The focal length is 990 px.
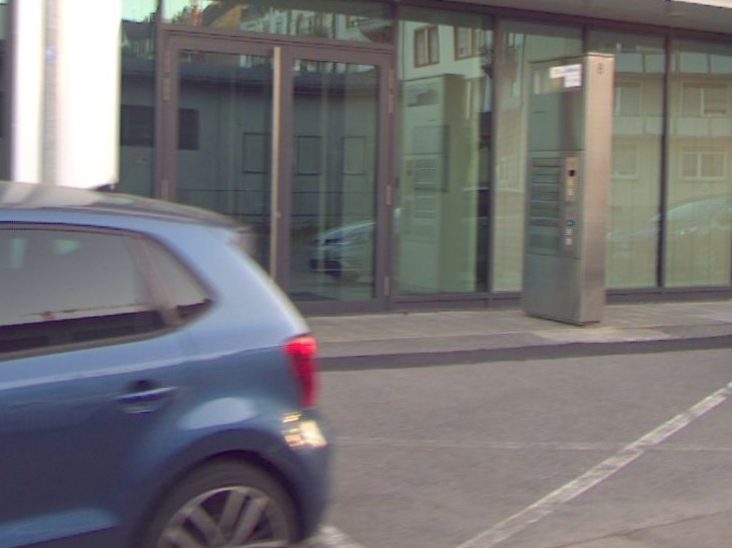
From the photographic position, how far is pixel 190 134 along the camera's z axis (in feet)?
83.0

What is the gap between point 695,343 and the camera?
942 centimetres

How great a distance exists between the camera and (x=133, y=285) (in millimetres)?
3155

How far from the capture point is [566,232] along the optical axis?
10.00 metres

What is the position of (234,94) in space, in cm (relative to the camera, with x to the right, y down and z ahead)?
(-349, -459, 2582)

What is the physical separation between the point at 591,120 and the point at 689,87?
136 feet

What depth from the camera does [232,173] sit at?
26.0 metres

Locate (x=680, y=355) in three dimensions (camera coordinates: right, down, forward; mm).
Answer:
(2590, 639, 8917)

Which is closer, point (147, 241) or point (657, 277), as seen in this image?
point (147, 241)

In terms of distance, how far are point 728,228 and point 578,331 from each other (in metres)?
4.74

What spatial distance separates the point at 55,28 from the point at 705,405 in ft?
17.1

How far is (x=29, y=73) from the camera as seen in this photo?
275 inches

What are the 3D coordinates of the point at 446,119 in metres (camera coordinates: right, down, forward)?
(0.89, -1.72, 11.53)

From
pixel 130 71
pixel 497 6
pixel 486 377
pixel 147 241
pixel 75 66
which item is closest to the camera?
pixel 147 241

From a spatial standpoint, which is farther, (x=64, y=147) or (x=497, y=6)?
(x=497, y=6)

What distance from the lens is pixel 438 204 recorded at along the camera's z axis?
1166 cm

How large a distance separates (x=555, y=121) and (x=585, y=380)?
132 inches

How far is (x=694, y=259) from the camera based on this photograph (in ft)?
56.6

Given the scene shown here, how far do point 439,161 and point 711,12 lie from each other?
3.52 meters

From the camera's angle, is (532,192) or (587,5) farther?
(587,5)

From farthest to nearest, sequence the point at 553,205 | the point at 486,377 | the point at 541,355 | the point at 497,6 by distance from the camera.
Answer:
the point at 497,6, the point at 553,205, the point at 541,355, the point at 486,377

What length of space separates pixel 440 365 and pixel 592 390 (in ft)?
3.57

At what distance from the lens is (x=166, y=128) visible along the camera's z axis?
9.01 meters
